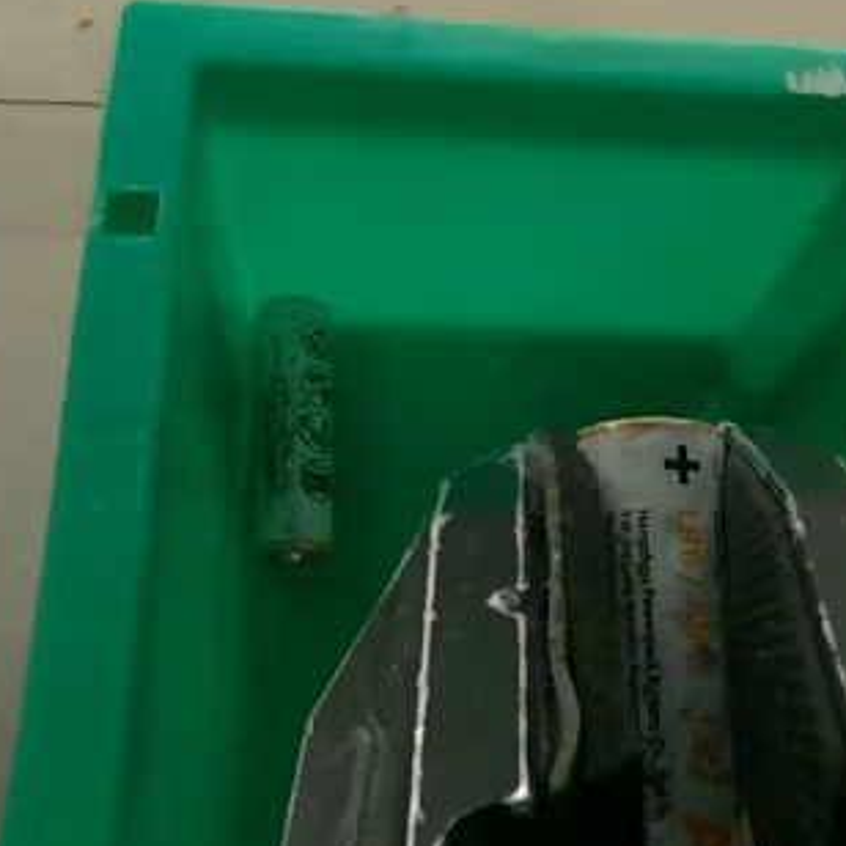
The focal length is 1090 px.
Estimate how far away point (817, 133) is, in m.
0.148
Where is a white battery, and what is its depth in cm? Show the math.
Position in the image: (292, 322)
Edges: (293, 298), (293, 558)
Size in pixels = 558 − 298 = 260 px
True size ≈ 4.1 cm
Depth = focal length × true size ÷ size in pixels = 1090 × 4.1 ÷ 260 = 17.2 cm
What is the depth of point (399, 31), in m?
0.139
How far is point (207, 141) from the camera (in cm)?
14.2
